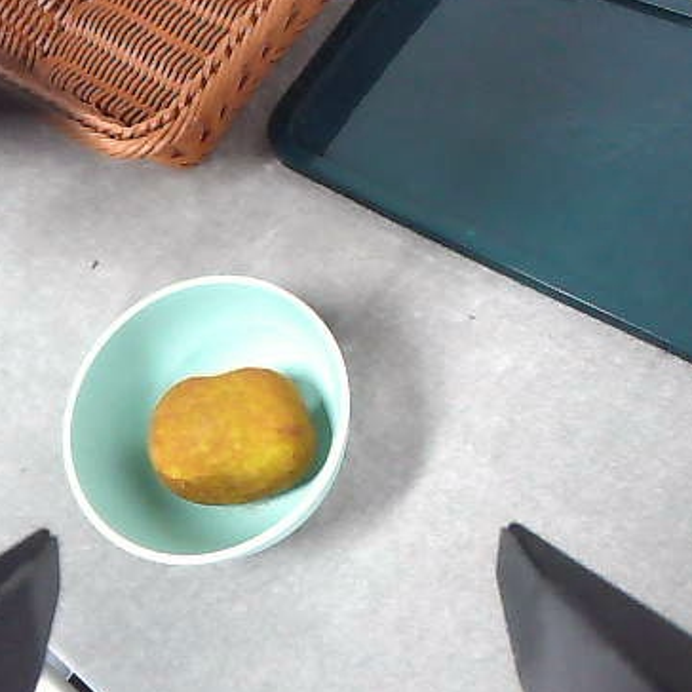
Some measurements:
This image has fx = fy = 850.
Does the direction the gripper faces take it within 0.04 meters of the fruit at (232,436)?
no
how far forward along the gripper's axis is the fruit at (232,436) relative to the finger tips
Around 205 millimeters forward.
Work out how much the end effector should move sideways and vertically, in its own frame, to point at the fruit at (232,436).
Move 18 millimeters left and 85 millimeters down.
